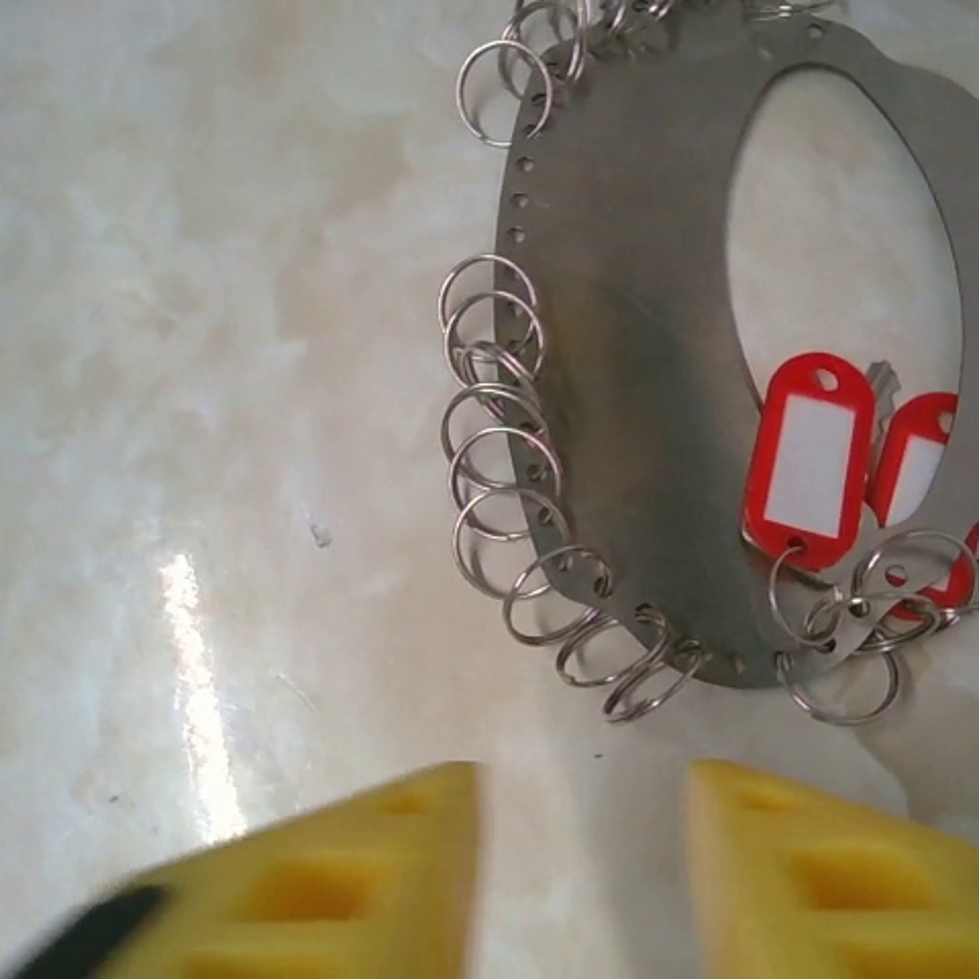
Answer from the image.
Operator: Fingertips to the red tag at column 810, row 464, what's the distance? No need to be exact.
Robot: 9 cm
